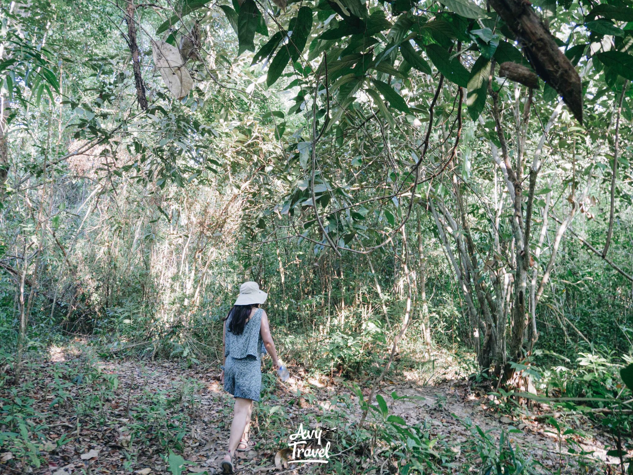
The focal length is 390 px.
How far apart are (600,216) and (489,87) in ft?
14.8

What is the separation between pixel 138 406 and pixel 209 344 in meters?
2.08

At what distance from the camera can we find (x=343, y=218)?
225 centimetres

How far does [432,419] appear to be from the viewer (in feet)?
11.3

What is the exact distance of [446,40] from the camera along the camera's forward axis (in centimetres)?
106

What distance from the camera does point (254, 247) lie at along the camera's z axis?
559cm

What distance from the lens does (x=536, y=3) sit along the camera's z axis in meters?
1.23

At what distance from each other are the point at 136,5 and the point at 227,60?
981 mm

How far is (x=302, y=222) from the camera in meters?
2.45

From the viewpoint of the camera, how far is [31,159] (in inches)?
227

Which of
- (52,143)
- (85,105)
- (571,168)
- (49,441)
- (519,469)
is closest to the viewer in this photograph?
(519,469)

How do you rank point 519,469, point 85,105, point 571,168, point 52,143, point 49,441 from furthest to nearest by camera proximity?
point 52,143
point 571,168
point 85,105
point 49,441
point 519,469

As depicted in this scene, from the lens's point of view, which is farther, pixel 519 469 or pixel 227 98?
pixel 227 98

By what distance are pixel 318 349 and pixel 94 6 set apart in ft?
21.3

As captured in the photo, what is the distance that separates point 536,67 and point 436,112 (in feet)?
5.69

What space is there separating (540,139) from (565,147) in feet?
1.47

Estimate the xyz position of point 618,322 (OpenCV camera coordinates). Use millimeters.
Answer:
(3848, 1085, 4960)

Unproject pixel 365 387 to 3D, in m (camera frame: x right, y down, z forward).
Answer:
(0.58, 1.77, 4.58)

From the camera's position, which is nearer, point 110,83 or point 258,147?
point 110,83

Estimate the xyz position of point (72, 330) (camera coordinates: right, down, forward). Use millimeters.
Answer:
(-3807, 1455, 6075)

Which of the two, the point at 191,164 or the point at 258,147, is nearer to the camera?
the point at 258,147

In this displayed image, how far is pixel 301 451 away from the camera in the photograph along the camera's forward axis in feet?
8.48

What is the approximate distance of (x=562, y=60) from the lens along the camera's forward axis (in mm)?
894
